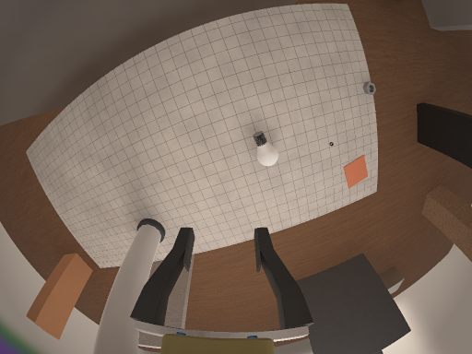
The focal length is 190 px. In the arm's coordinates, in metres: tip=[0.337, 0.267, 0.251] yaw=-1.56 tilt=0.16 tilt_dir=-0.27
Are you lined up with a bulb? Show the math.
Bulb: at (265, 149)
Going straight down, the gripper lands at: (225, 140)
Gap right in the image ≈ 0.085 m
Gap up in the image ≈ -0.011 m
Image right, in the arm's axes = (cos(yaw), sin(yaw)) = (cos(-1.56), sin(-1.56)) = (0.011, -1.000)
Image up, in the arm's axes = (-sin(yaw), cos(yaw)) = (1.000, 0.011)
Move = gap right × image right + gap up × image up = 0.085 × (0.011, -1.000) + (-0.011) × (1.000, 0.011) = (-0.010, -0.085) m
New position = tip + move = (0.337, 0.267) + (-0.010, -0.085) = (0.327, 0.182) m
Distance to move = √((-0.010)² + (-0.085)²) = 0.086 m
Lined up (within 0.02 m)? 0.086 ≥ 0.02, so no
